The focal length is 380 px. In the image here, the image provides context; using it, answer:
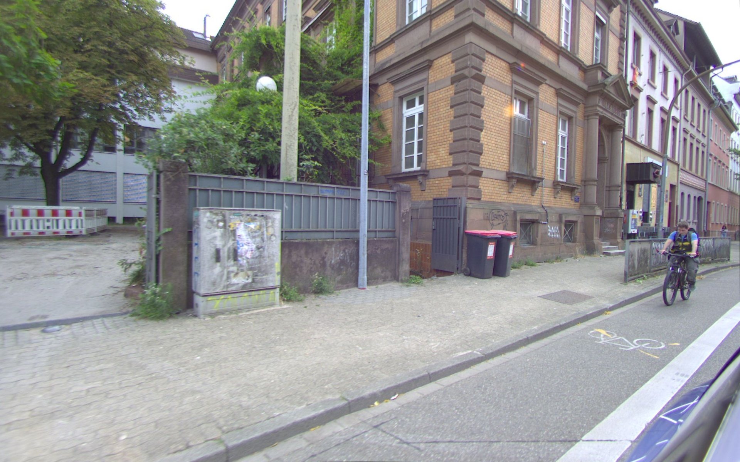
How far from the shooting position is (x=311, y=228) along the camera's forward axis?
654 cm

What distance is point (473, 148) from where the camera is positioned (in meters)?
9.64

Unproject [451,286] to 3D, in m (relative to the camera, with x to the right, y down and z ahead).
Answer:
(1.71, 1.14, 7.61)

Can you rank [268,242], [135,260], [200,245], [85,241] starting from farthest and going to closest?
1. [85,241]
2. [135,260]
3. [268,242]
4. [200,245]

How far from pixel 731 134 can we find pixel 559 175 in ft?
128

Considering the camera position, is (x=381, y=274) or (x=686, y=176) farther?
(x=686, y=176)

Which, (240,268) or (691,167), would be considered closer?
(240,268)

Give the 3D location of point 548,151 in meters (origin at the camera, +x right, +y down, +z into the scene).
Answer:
(5.90, -2.34, 12.31)

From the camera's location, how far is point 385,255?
7.60 metres

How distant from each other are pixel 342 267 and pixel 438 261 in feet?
12.3

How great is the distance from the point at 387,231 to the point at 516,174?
510 centimetres

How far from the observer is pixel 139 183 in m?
30.7

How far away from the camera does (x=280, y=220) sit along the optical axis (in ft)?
20.1

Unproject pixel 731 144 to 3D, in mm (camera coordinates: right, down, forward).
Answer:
(36153, -7780, 37748)

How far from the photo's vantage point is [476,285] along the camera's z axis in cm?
780

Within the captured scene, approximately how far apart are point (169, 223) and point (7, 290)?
3.29 m

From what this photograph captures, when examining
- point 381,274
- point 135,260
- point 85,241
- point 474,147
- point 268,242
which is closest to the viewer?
point 268,242

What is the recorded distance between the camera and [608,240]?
15.3 metres

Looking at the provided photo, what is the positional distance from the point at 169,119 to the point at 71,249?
6.14 metres

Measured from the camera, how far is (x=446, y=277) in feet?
28.2

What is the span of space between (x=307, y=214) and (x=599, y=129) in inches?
494

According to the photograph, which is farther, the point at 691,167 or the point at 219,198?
the point at 691,167

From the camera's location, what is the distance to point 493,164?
10.3 metres
